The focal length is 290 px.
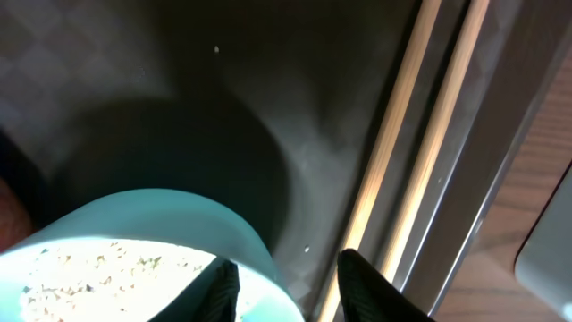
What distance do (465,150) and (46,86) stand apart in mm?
174

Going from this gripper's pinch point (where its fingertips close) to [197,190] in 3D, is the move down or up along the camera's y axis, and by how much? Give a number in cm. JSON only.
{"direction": "up", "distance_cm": 2.1}

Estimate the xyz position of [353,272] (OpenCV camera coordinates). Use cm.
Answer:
(1.7, 2.9, 7.6)

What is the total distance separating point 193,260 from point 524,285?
0.202 meters

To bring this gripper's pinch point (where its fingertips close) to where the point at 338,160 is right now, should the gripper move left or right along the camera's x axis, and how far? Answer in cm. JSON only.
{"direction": "right", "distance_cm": 2.3}

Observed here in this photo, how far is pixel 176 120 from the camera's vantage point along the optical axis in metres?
0.113

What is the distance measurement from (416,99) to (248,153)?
75 millimetres

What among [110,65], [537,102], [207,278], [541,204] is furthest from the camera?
[541,204]

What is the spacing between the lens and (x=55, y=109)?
0.345 ft

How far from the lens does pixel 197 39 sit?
0.102 m

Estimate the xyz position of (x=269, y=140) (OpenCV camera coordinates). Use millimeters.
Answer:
(-8, -9, 122)

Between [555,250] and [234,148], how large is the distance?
0.595ft

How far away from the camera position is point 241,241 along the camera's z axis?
0.102 m

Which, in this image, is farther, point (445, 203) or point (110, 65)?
point (445, 203)

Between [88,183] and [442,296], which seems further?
[442,296]

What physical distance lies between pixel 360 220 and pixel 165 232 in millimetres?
93

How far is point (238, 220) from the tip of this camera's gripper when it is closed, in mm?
35

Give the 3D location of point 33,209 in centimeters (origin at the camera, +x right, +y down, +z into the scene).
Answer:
(-10.6, 2.0, 11.9)

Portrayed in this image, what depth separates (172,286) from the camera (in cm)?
12.5

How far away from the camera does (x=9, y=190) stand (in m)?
0.107

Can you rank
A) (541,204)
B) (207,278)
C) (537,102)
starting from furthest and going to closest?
(541,204)
(537,102)
(207,278)

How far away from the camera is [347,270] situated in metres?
0.083

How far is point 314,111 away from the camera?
0.391 ft

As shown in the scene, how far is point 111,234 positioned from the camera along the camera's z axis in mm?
76

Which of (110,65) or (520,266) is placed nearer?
(110,65)

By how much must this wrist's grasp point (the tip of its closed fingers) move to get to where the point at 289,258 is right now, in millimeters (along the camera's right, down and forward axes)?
(1, 17, 56)

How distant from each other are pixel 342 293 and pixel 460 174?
93mm
